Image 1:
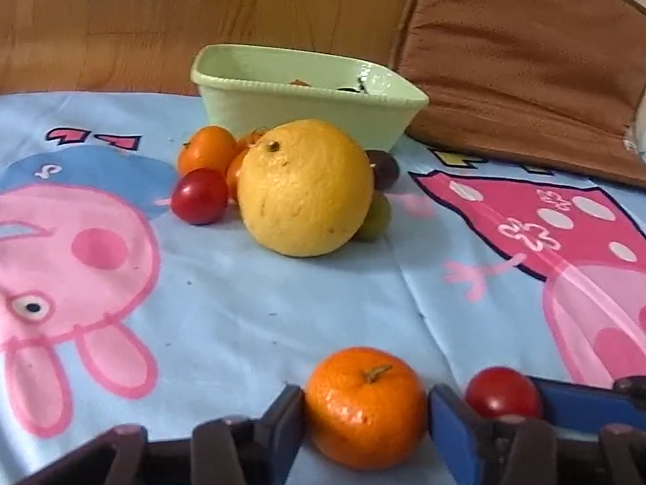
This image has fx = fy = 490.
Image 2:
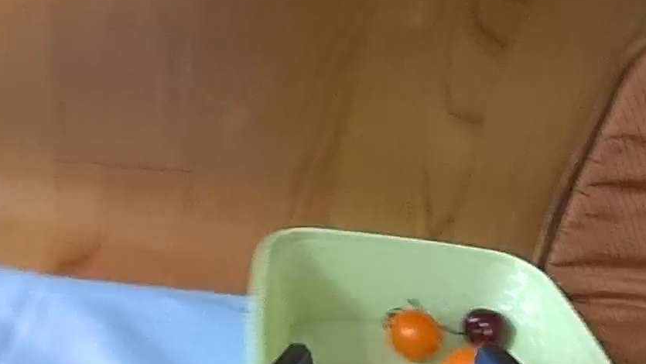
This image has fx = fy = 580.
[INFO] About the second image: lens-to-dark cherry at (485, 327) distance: 33.1 cm.
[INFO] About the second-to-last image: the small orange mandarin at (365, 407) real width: 3.6 cm.
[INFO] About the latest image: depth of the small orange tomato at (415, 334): 30.7 cm.
